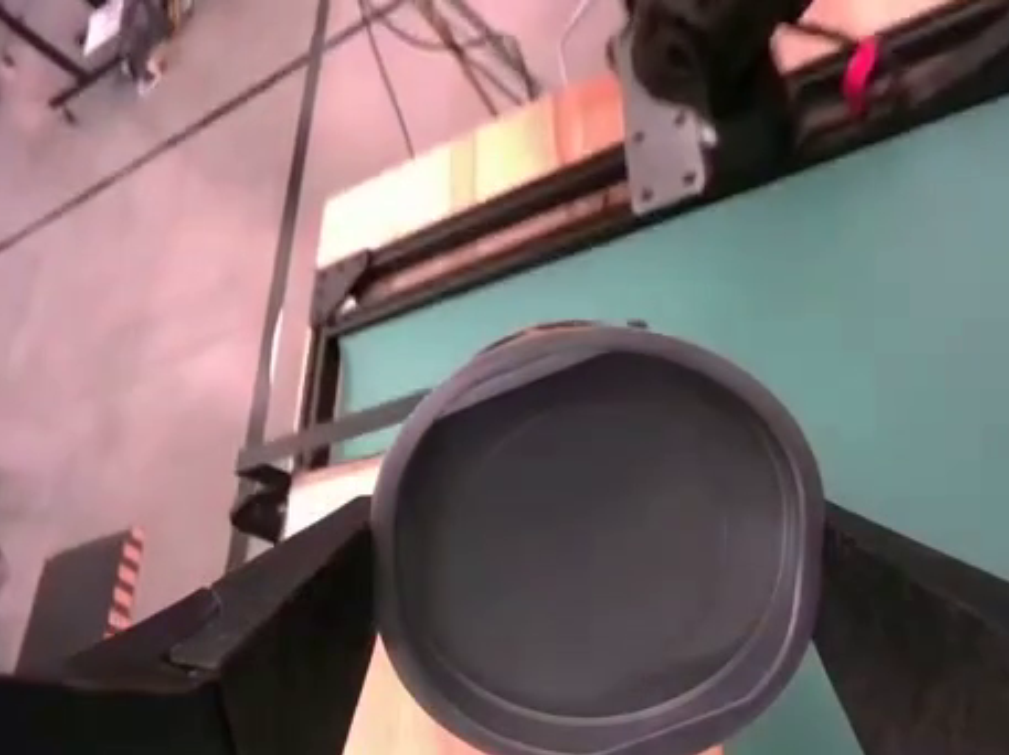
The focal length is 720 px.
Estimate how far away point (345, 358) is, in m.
0.590
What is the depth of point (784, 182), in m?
0.447
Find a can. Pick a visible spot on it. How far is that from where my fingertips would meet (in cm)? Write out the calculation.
Where the fingertips would meet: pixel (594, 529), depth ≈ 11.0 cm
Can: pixel (592, 572), depth ≈ 10.1 cm
Ahead = object depth - fingertip depth = 10.1 - 11.0 = -0.9 cm
Right of the fingertips ≈ -0.1 cm
Down from the fingertips ≈ 0.5 cm
Straight-line distance = √(ahead² + right² + down²) = √((-0.9)² + (-0.1)² + 0.5²) = 1.0 cm
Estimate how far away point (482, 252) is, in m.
0.550
